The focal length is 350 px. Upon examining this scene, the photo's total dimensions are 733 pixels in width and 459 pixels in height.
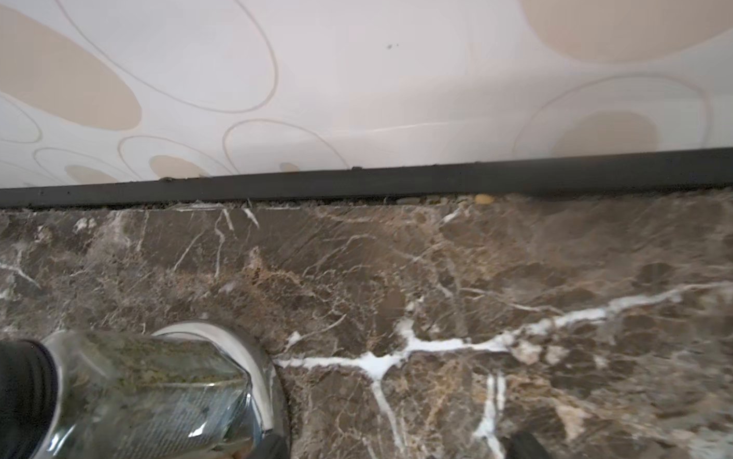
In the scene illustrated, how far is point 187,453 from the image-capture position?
0.164 m

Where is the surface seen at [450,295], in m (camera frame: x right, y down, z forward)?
(0.050, 0.036, 0.196)

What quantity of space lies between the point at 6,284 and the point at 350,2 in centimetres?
40.7

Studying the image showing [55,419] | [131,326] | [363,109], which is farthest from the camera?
[131,326]

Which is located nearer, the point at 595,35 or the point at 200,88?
the point at 595,35

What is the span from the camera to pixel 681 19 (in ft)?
0.445

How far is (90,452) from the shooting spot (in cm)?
12.9

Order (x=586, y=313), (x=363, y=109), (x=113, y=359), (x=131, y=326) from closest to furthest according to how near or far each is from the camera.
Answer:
1. (x=113, y=359)
2. (x=586, y=313)
3. (x=363, y=109)
4. (x=131, y=326)

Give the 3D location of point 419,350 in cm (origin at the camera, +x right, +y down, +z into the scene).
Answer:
(3.1, 6.5, 19.3)

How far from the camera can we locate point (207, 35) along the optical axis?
19.3 centimetres

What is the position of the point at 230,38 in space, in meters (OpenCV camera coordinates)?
(-0.068, -0.091, 0.191)

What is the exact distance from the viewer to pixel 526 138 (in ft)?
0.696

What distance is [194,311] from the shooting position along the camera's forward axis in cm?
26.2

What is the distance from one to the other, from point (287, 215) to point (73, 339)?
0.451 ft

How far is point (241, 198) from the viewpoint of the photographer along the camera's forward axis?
0.930 feet

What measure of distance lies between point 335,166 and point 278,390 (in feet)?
0.502

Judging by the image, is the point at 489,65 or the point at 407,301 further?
the point at 407,301

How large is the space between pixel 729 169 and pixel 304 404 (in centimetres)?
26.5

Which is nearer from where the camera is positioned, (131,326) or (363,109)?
(363,109)

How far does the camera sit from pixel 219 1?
173mm

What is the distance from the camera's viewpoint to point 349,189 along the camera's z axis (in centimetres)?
25.3

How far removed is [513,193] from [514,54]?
71mm

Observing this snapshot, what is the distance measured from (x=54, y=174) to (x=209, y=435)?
34.7 cm
